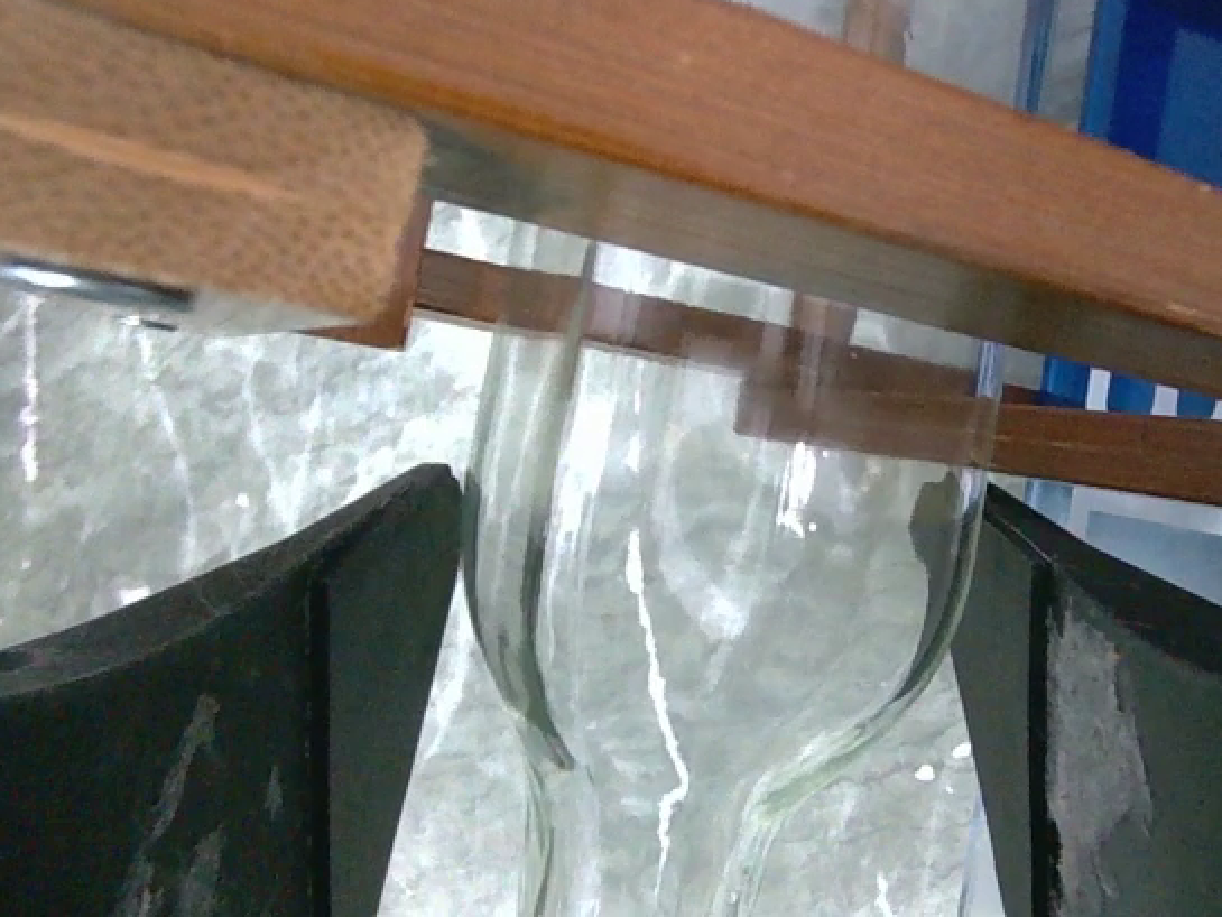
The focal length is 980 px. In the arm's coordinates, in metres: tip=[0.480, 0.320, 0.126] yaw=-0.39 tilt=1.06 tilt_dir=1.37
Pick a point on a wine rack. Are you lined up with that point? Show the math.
Wine rack: at (889, 131)
Where the gripper would land, going straight down: (697, 496)
Gap right in the picture ~ 0.046 m
Gap up in the picture ~ 0.015 m
Picture right, in the arm's axes = (cos(yaw), sin(yaw)) = (cos(-0.39), sin(-0.39)) = (0.925, -0.380)
Picture up, in the arm's axes = (-sin(yaw), cos(yaw)) = (0.380, 0.925)
Move = gap right * picture right + gap up * picture up = 0.046 * (0.925, -0.380) + 0.015 * (0.380, 0.925) = (0.048, -0.004) m
Goal = tip + move = (0.480, 0.320) + (0.048, -0.004) = (0.528, 0.316) m
Length of the move = sqrt(0.048**2 + (-0.004)**2) = 0.048 m
Lined up (within 0.02 m)? 0.048 >= 0.02, so no
